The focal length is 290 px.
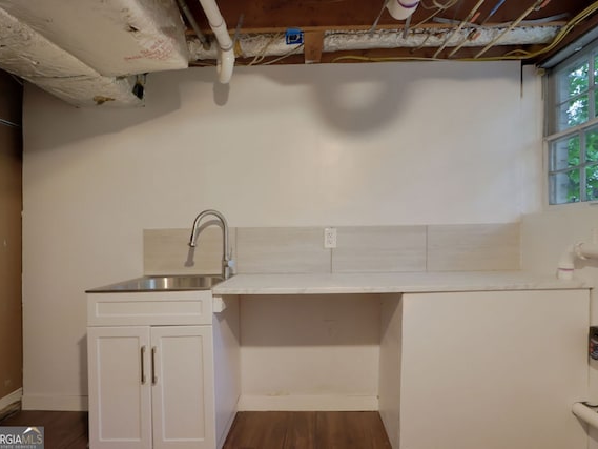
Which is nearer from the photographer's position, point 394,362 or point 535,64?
point 394,362

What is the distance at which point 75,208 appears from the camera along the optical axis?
6.36 feet

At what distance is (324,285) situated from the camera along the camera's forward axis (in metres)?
1.40

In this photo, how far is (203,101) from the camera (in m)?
1.89

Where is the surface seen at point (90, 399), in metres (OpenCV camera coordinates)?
(-0.98, 0.83, 1.42)

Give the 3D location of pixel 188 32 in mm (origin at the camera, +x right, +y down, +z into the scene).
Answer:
(-612, -1077, 1639)

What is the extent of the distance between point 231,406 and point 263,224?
1.08 meters

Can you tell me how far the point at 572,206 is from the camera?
155 cm

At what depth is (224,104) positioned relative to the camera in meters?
1.88

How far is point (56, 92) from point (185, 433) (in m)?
1.95

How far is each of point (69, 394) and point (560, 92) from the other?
3.63 metres

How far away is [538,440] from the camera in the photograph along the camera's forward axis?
130 centimetres

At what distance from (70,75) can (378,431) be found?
2511 mm

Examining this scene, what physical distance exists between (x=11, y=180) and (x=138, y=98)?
3.17 feet

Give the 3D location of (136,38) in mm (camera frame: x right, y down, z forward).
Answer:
(-706, -811, 1289)

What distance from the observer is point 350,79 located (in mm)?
1833

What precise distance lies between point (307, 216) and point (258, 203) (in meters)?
0.33

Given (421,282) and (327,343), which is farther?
(327,343)

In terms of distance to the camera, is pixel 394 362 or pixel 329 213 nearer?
pixel 394 362

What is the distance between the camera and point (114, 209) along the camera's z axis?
192 centimetres

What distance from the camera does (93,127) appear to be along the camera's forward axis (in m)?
1.93
